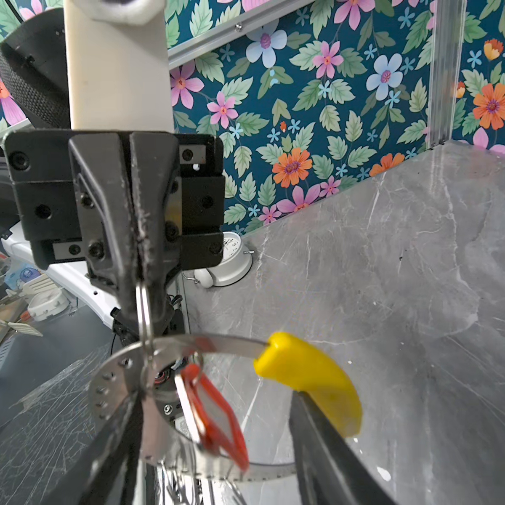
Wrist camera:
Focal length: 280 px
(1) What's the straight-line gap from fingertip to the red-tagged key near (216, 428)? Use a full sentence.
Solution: The red-tagged key near (216, 428) lies roughly 19 mm from the fingertips.
